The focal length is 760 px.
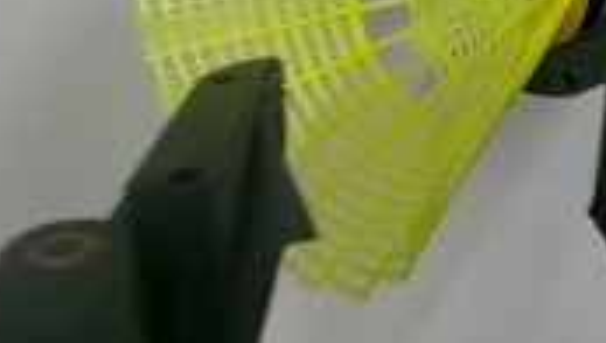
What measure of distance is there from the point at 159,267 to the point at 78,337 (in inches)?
0.56

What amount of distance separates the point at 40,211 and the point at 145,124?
0.029 metres

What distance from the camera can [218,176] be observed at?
8.0 cm

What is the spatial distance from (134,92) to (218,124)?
3.40 inches

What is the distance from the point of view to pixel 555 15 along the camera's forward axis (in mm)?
117

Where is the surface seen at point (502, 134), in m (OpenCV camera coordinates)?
(0.050, -0.009, 0.185)

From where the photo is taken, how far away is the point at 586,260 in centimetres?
19.2

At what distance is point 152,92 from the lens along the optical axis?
0.567 feet

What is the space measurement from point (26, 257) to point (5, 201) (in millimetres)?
97

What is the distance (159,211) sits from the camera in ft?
0.259

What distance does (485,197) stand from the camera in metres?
0.186

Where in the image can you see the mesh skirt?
(345,33)

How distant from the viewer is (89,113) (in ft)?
0.562

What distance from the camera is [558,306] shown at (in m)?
0.191

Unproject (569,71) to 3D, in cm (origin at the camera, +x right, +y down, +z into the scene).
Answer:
(4.7, -1.8, 12.8)
